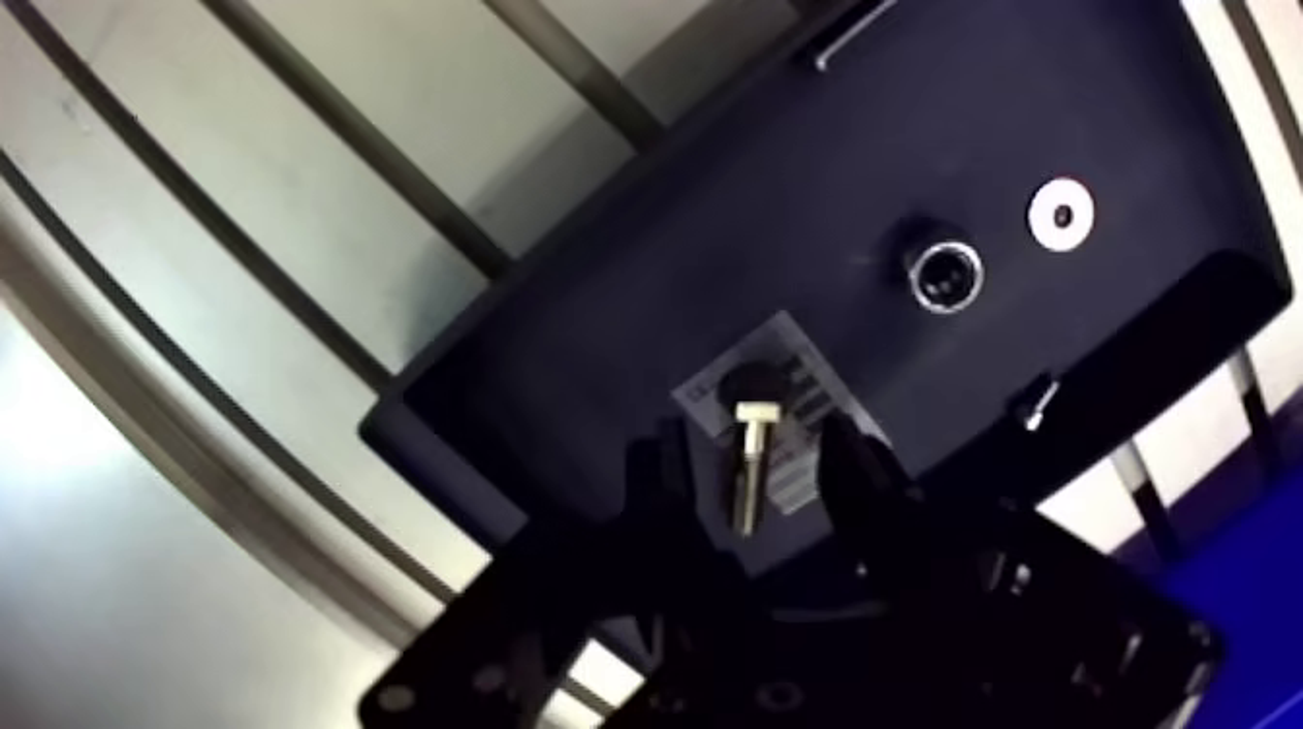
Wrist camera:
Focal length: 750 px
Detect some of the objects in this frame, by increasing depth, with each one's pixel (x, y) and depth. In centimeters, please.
- black plastic tray: [1092, 152]; 14.8 cm
- white round washer: [1061, 214]; 15.6 cm
- silver metal ring: [943, 299]; 16.0 cm
- metal bolt: [755, 392]; 17.2 cm
- metal bolt: [1044, 390]; 17.3 cm

